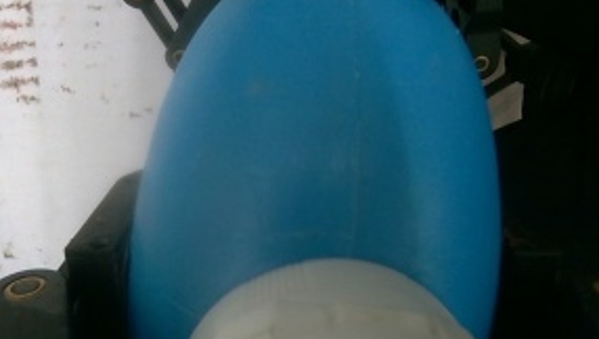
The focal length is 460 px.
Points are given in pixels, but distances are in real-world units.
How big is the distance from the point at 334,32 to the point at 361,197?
0.089 feet

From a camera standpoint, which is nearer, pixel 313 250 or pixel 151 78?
pixel 313 250

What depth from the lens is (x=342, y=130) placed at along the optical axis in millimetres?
71

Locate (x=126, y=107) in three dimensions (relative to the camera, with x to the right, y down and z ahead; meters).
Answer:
(-0.116, -0.041, 0.293)

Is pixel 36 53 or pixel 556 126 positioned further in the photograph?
pixel 556 126

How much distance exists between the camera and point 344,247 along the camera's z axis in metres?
0.07

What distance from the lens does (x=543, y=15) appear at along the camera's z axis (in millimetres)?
438

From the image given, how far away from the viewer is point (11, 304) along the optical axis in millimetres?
62

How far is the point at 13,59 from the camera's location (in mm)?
273

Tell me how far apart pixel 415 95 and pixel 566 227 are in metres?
0.44

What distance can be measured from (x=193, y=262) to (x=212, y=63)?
0.107 feet

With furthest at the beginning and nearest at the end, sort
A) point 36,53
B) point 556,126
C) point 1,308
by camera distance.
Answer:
point 556,126, point 36,53, point 1,308

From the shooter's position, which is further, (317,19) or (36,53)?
(36,53)

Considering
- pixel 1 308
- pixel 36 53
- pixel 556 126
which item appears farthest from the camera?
pixel 556 126

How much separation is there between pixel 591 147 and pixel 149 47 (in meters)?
0.38

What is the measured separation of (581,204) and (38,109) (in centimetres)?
45.6

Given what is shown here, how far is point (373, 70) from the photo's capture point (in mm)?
74

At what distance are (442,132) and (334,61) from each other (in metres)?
0.02

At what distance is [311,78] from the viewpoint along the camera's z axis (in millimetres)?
73

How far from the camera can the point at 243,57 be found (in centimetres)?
7.3

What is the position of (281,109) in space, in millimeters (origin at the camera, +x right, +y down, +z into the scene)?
(-3, -9, 71)

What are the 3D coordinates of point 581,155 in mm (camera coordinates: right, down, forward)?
(250, -12, 438)

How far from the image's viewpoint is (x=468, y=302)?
0.242 ft
